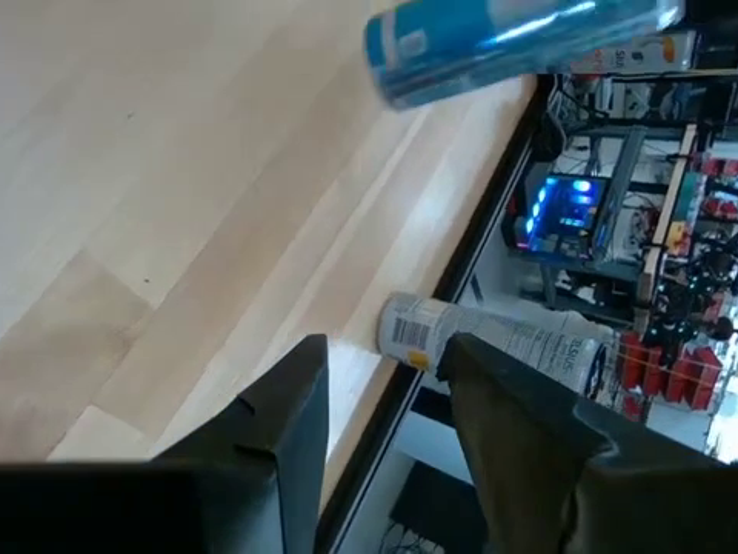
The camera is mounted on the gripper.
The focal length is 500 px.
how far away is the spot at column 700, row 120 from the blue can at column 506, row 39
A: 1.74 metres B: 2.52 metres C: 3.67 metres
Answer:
C
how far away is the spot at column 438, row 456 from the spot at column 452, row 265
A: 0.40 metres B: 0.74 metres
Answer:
B
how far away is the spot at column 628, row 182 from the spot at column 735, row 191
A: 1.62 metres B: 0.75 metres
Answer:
B
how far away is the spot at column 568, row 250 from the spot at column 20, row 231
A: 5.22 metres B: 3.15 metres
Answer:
B
